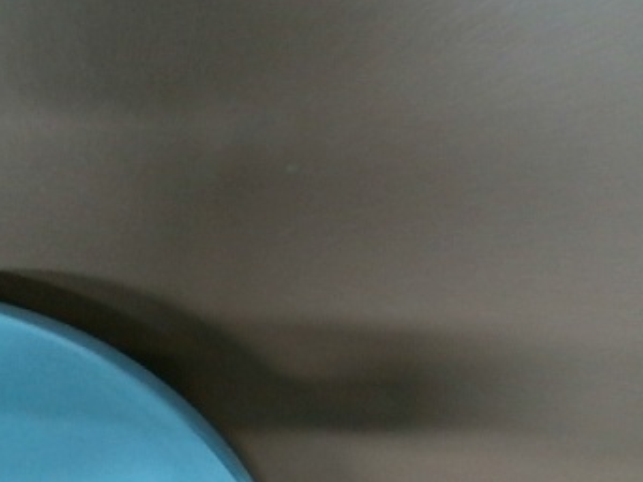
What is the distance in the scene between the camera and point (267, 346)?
199mm

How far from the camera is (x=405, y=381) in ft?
0.66

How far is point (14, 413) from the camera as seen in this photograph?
0.21 metres

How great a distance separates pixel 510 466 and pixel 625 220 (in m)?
0.08

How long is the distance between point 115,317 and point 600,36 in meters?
0.14

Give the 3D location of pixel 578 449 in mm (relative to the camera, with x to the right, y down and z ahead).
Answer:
(72, 59, 206)

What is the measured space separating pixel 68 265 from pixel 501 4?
0.13m

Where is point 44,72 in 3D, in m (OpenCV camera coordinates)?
(-0.068, -0.042, 0.176)

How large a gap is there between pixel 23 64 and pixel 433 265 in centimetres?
11.5

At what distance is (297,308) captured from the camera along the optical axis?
195mm

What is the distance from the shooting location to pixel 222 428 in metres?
0.21

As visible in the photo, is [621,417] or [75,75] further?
[621,417]

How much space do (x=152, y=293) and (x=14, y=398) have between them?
2.08 inches

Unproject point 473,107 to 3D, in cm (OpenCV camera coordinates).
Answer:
(3.6, -3.2, 17.6)

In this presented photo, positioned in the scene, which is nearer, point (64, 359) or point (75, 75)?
point (75, 75)

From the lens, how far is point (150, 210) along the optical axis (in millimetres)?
187

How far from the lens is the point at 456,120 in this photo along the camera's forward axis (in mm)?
177

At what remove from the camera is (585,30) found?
169 mm

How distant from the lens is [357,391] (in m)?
0.20

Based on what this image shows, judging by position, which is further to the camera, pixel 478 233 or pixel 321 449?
pixel 321 449

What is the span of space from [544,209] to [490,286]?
0.080ft
